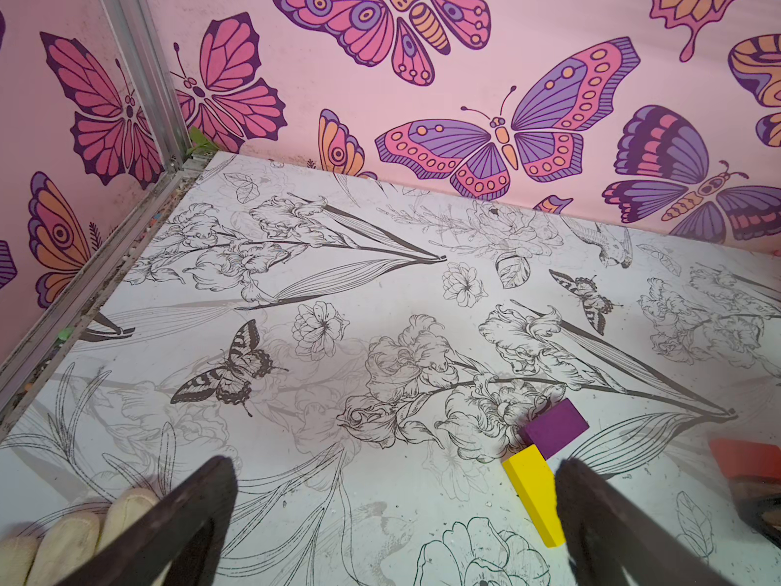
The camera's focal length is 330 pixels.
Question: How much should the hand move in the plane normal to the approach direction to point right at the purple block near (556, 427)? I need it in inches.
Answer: Shift 5.6 inches right and 5.8 inches down.

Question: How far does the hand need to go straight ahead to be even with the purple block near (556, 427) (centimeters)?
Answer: That'd be 14.9 centimeters.

